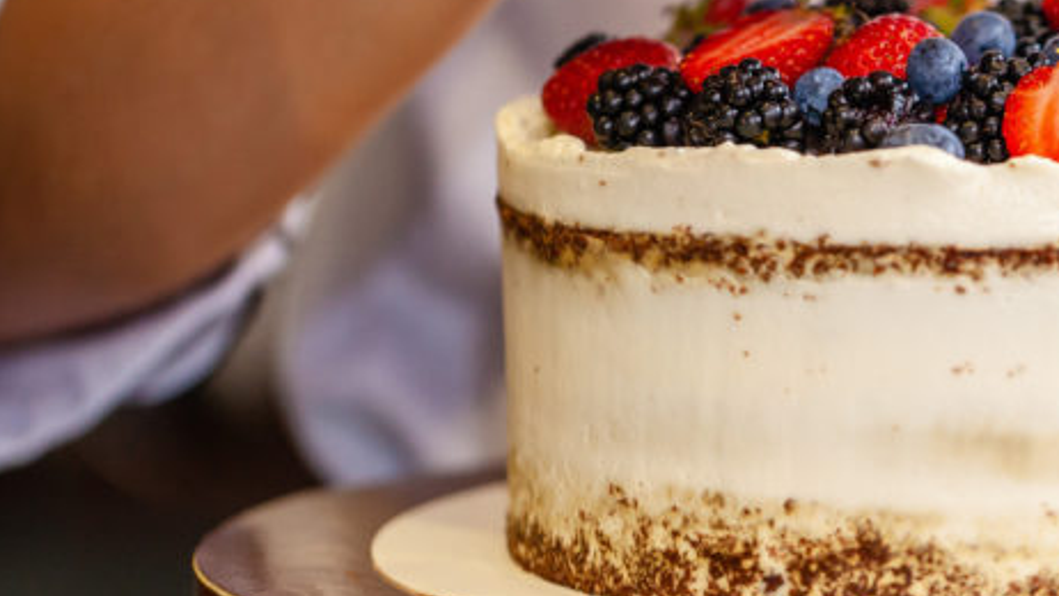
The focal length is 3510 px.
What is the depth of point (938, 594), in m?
0.591
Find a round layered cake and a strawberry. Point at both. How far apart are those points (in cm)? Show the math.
Round layered cake: pixel (1018, 381), depth ≈ 58.4 cm
Strawberry: pixel (764, 44), depth ≈ 62.7 cm
Gap across the image ≈ 7.4 cm
Depth gap = 62.7 − 58.4 = 4.3 cm
Total distance = √(gap across the image² + depth gap²) = √(7.4² + 4.3²) = 8.6 cm
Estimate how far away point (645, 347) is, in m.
0.609
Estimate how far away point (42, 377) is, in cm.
79.0
